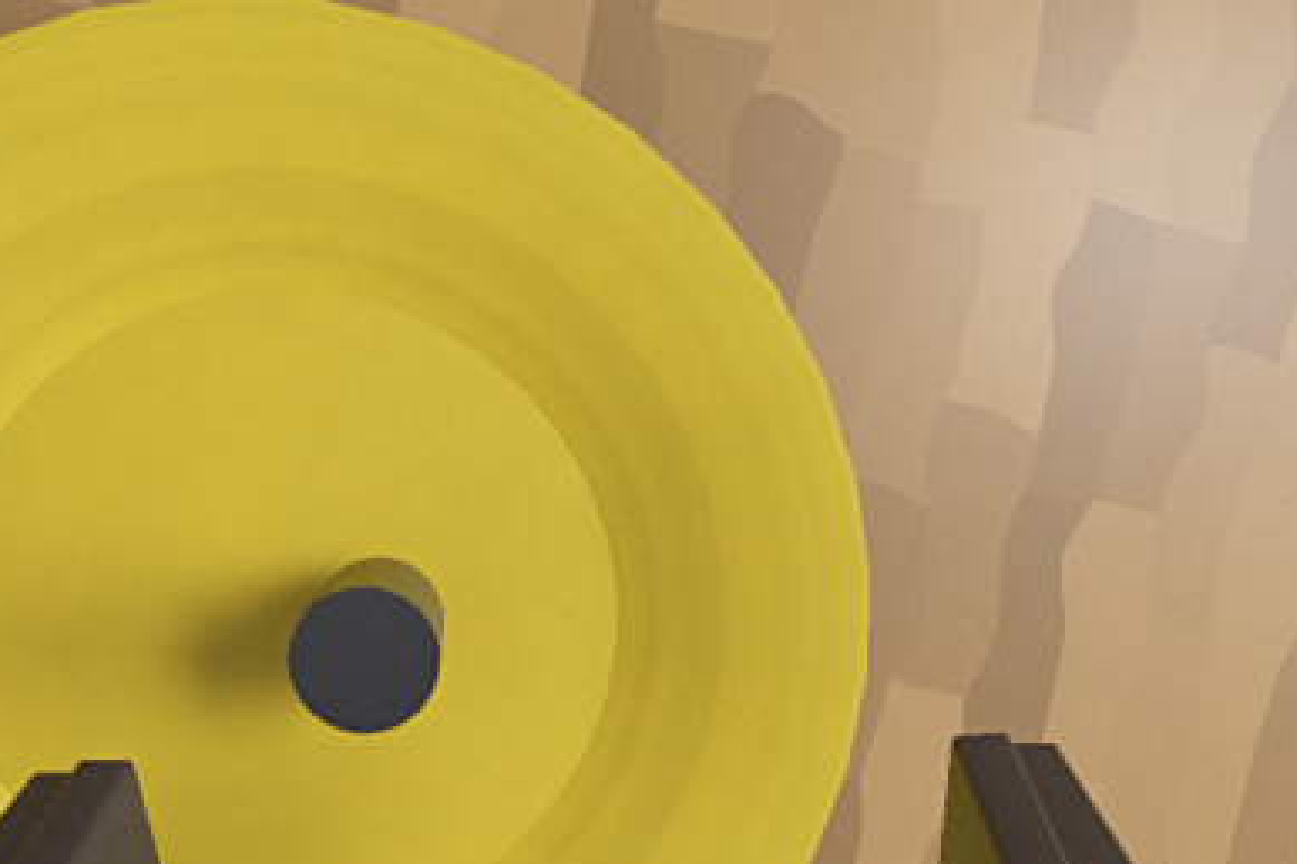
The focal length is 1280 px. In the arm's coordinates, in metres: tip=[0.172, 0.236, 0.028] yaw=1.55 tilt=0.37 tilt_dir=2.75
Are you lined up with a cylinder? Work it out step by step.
Cylinder: at (367, 647)
Going straight down, the gripper lands at: (506, 637)
Gap right in the picture ≈ -0.022 m
Gap up in the picture ≈ 0.007 m
Picture right, in the arm's axes = (cos(yaw), sin(yaw)) = (cos(1.55), sin(1.55)) = (0.021, 1.000)
Picture up, in the arm's axes = (-sin(yaw), cos(yaw)) = (-1.000, 0.021)
Move = gap right × picture right + gap up × picture up = -0.022 × (0.021, 1.000) + 0.007 × (-1.000, 0.021) = (-0.007, -0.022) m
Target = tip + move = (0.172, 0.236) + (-0.007, -0.022) = (0.165, 0.214) m
Distance to move = √((-0.007)² + (-0.022)²) = 0.023 m
Lined up (within 0.02 m)? 0.023 ≥ 0.02, so no
